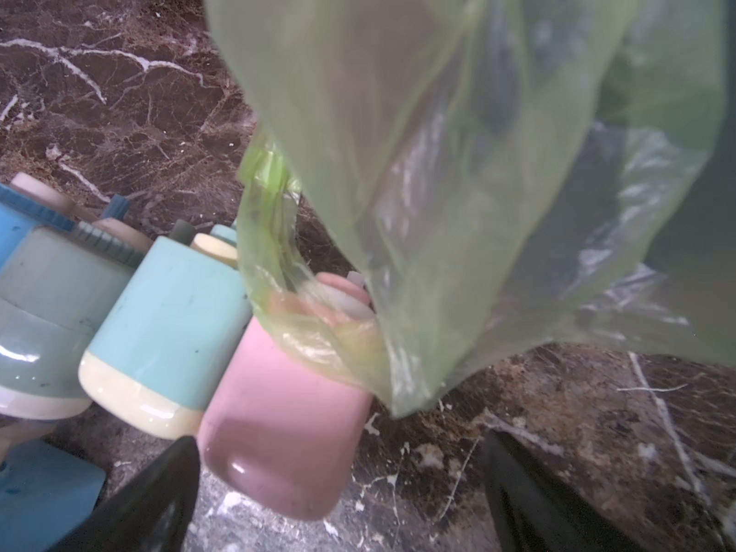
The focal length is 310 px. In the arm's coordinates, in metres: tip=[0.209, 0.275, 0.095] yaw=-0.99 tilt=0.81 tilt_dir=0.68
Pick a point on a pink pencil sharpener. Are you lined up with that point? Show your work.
Pink pencil sharpener: at (280, 420)
Going straight down, the gripper lands at: (347, 447)
Offset right in the image ≈ -0.023 m
Offset up in the image ≈ 0.008 m
Image right, in the arm's axes = (cos(yaw), sin(yaw)) = (cos(-0.99), sin(-0.99)) = (0.549, -0.836)
Image up, in the arm's axes = (-sin(yaw), cos(yaw)) = (0.836, 0.549)
Move = offset right · image right + offset up · image up = -0.023 · (0.549, -0.836) + 0.008 · (0.836, 0.549) = (-0.006, 0.024) m
New position = tip + move = (0.209, 0.275) + (-0.006, 0.024) = (0.203, 0.299) m
Distance to move = √((-0.006)² + 0.024²) = 0.025 m
Lined up (within 0.02 m)? 0.025 ≥ 0.02, so no
